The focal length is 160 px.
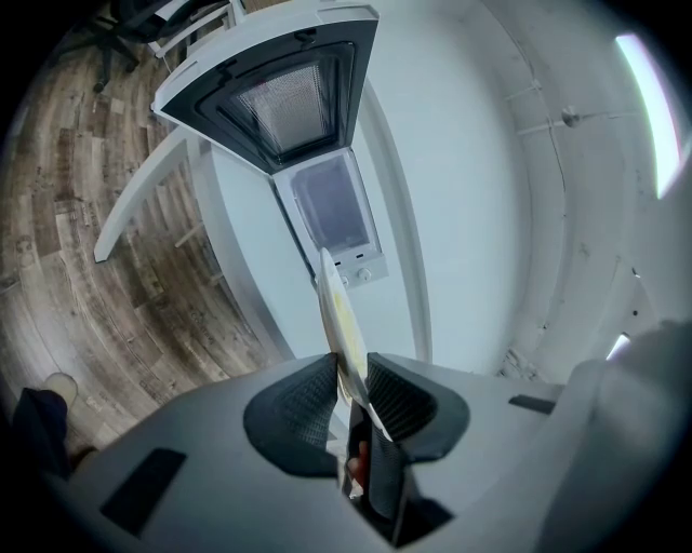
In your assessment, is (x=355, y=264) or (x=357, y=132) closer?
(x=355, y=264)

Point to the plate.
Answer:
(337, 311)

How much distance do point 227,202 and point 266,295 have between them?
159mm

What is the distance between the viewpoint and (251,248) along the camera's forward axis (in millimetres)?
244

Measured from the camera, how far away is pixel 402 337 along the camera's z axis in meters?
1.755

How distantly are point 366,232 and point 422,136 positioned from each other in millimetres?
1140

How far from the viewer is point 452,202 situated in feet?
3.737

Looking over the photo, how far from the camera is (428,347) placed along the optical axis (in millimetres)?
1774

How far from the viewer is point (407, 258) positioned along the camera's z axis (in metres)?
1.420

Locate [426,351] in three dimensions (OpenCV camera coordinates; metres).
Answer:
(0.998, 0.940, 1.844)

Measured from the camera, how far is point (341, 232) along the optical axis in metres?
0.511

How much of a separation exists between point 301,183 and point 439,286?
144.6 centimetres

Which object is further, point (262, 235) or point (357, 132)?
point (357, 132)

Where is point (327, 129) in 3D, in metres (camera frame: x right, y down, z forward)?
(-0.044, -0.321, 0.278)

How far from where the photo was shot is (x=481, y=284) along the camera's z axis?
1453mm

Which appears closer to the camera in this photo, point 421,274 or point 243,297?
point 243,297

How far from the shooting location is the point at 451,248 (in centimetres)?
128.4

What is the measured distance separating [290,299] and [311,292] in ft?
0.556
